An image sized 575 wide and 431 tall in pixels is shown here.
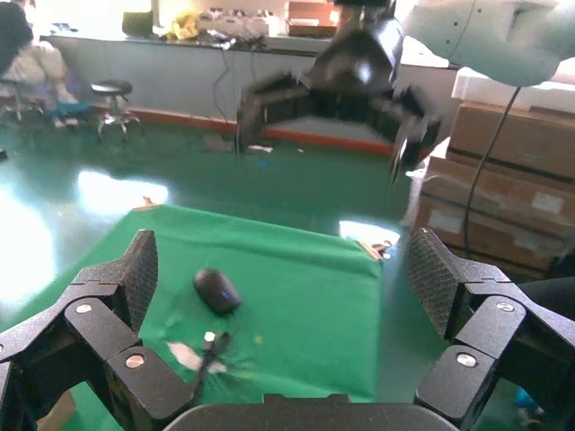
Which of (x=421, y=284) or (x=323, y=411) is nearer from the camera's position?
(x=323, y=411)

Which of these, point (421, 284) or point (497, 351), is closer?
point (497, 351)

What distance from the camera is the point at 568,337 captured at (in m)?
0.099

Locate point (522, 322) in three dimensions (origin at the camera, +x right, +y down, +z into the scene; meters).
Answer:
(0.062, 0.029, 0.107)

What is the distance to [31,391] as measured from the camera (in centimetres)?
9.1

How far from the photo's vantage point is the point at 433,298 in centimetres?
13.9

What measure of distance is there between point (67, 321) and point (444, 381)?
0.092 m

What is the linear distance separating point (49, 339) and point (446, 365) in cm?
9.7

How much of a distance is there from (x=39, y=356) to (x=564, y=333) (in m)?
0.130

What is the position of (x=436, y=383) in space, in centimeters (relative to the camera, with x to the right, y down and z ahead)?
(3.0, 3.4, 8.1)

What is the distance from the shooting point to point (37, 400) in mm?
93

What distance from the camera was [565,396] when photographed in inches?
3.94

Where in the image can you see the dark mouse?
(216, 290)

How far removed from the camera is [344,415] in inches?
2.86

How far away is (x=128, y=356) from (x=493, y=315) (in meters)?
0.091

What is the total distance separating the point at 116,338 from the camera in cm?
9.2

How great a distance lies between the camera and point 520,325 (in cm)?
10.3
